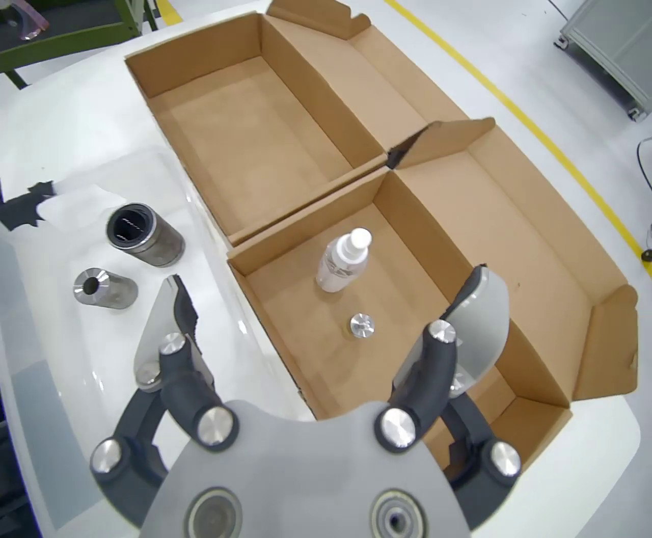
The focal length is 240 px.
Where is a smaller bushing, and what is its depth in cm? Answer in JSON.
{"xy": [103, 289], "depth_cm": 23.3}
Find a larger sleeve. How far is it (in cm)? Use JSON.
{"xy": [143, 235], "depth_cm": 23.5}
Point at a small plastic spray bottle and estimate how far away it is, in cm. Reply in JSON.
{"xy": [343, 259], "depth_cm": 19.7}
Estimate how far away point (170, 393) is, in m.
0.068
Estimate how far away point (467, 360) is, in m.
0.082
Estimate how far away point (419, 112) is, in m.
0.426
